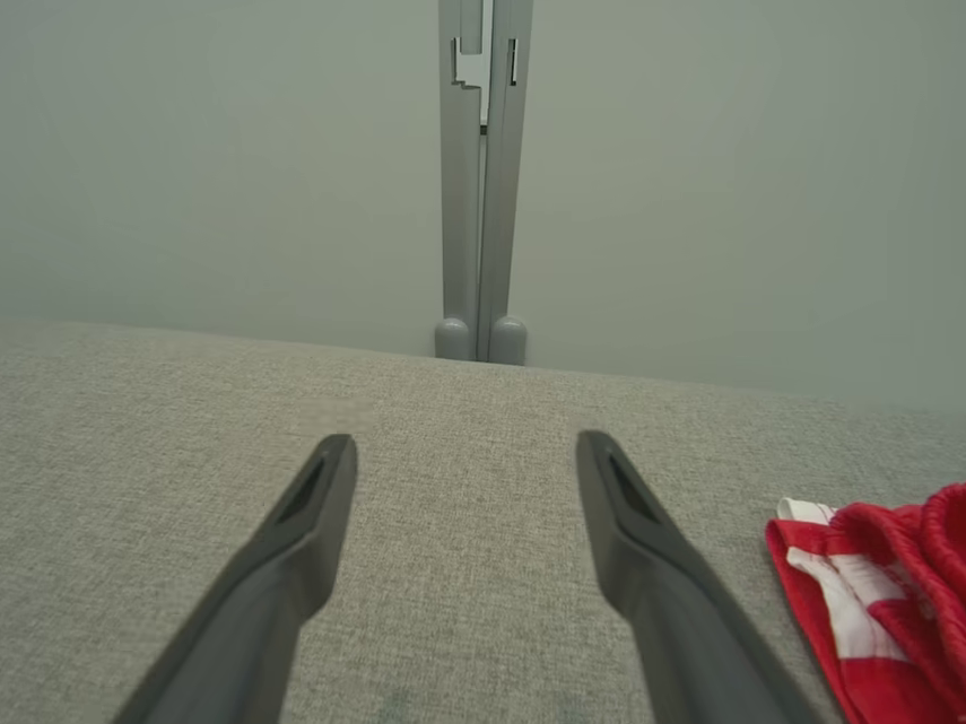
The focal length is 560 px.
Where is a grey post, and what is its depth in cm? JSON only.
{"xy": [483, 169], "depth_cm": 49.7}
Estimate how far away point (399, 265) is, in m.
0.56
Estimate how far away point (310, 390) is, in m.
0.28
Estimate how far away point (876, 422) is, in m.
0.27
